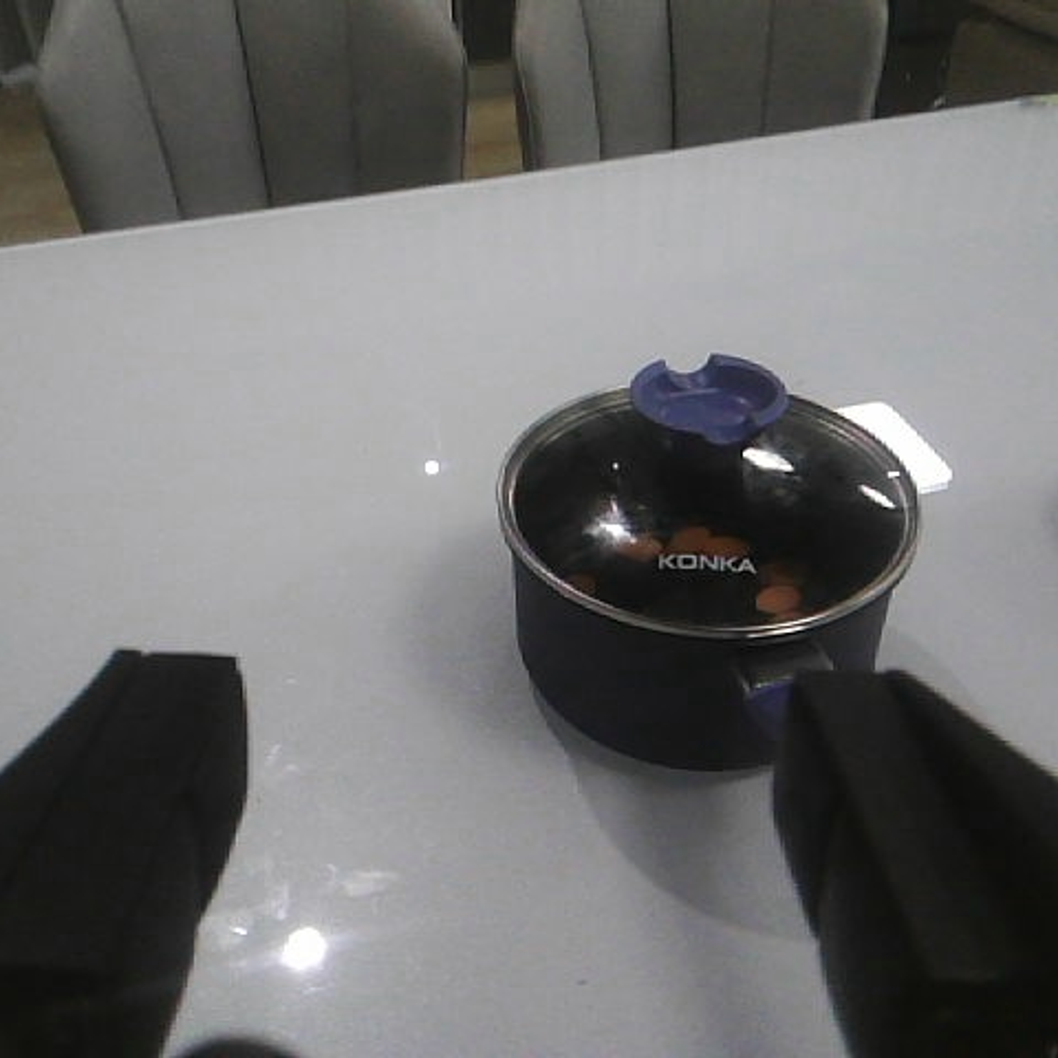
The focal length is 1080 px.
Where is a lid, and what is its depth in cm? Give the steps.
Location: (768, 534)
Edges: (501, 497), (915, 497)
Apparent size = 915 - 501 = 414 px
Actual size ≈ 16.7 cm
Depth = focal length · actual size / apparent size = 1080 · 16.7 / 414 = 43.6 cm
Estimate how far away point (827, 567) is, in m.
0.406
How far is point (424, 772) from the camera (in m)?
0.451
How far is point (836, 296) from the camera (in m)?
0.769
